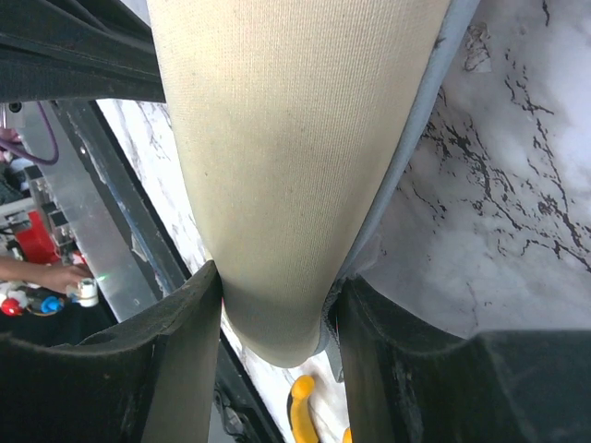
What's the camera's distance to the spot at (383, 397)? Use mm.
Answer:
It's about 60mm away.
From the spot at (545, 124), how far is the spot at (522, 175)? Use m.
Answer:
Looks like 0.014m.
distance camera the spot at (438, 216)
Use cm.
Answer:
It's 11.5cm away.
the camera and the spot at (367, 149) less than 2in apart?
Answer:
No
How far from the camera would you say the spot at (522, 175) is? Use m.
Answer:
The camera is 0.092m from the spot at (522, 175).
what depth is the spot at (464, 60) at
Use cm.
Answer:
Roughly 9.2cm from the viewpoint.
